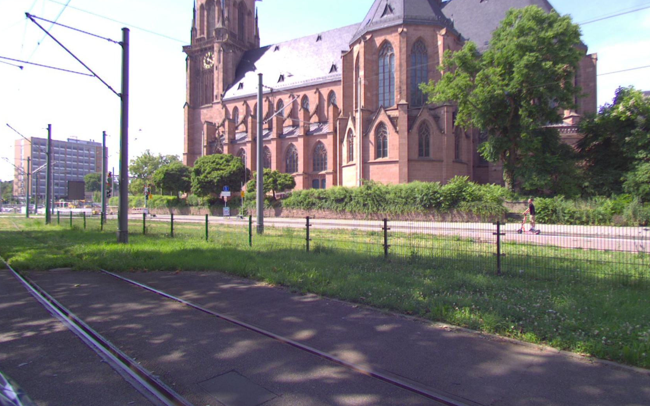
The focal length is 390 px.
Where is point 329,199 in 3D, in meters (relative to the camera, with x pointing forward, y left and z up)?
(38.85, -0.40, 0.33)

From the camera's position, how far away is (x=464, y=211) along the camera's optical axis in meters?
30.1

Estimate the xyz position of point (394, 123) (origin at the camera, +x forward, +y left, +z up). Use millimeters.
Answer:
(41776, -7419, 8336)

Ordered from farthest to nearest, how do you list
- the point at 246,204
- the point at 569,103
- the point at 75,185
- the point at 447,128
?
the point at 75,185 → the point at 246,204 → the point at 447,128 → the point at 569,103

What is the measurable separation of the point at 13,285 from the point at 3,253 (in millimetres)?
5861

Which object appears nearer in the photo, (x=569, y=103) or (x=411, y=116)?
(x=569, y=103)

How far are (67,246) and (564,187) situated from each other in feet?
110

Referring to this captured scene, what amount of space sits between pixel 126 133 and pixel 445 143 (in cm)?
3378

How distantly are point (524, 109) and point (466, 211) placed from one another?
881 cm

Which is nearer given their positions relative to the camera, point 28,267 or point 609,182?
point 28,267

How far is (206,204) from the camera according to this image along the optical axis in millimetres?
52995

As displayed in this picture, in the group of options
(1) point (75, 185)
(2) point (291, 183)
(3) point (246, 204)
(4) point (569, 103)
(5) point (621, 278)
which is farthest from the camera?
(1) point (75, 185)

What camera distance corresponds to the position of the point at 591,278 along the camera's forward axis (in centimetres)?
717

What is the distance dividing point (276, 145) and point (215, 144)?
14.5 metres

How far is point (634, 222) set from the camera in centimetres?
2490

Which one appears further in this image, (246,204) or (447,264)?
(246,204)

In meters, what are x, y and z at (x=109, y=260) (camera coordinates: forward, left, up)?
(9.79, 5.42, -1.41)

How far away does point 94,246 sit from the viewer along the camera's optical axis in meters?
13.2

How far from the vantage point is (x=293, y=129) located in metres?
64.9

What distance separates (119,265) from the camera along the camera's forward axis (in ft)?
29.4

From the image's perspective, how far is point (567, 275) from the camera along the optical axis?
24.4ft

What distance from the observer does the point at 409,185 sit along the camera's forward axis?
33.3m

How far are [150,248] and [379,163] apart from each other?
32324 mm
